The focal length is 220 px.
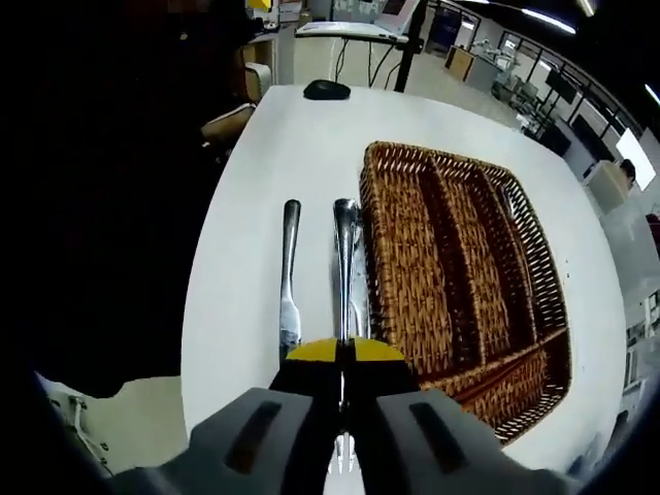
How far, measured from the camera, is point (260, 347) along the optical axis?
176mm

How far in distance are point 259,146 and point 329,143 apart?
0.362 ft

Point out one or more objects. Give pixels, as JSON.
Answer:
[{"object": "fork", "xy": [345, 270]}]

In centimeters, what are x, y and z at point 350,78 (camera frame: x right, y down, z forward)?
(9.9, -201.1, 216.0)

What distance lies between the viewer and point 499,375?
15.8 centimetres

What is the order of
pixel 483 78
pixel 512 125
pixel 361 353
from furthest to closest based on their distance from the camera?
pixel 483 78 → pixel 512 125 → pixel 361 353

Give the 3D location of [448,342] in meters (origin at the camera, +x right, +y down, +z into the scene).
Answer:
(0.105, 0.101, 0.180)

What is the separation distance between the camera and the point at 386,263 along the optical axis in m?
0.17

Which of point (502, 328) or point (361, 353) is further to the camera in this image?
point (502, 328)

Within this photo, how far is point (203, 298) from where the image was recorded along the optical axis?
0.19m

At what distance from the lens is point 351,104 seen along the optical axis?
0.39 m

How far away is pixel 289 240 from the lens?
0.745ft

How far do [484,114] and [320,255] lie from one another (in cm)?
363.7

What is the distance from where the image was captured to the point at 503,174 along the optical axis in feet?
0.88

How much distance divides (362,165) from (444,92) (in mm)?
3531

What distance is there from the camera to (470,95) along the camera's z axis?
9.142ft

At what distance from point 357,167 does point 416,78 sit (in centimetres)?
367.6

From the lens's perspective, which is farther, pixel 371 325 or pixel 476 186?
pixel 476 186
